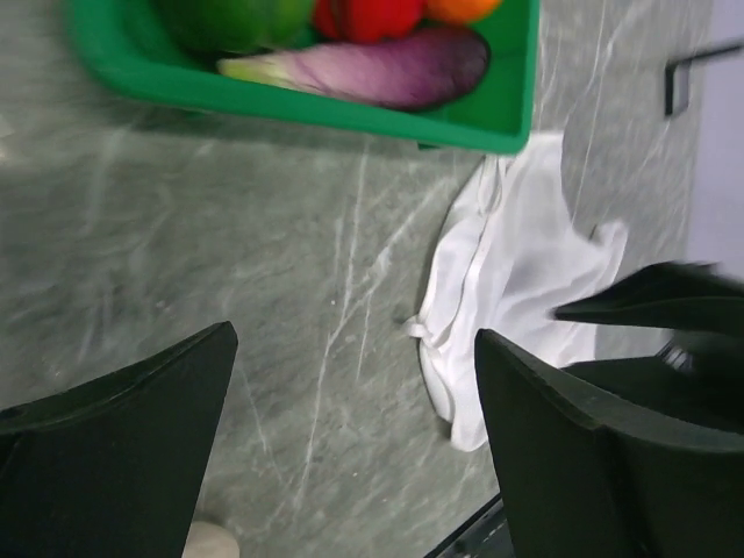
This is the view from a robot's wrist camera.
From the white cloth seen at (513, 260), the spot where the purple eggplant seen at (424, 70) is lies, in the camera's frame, 9.4 centimetres to the left, 9.5 centimetres up and 15.2 centimetres back.
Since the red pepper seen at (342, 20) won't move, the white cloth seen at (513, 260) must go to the left in the image to meet it.
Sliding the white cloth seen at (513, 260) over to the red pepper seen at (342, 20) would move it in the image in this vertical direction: up.
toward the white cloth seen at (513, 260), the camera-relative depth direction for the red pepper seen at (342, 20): farther
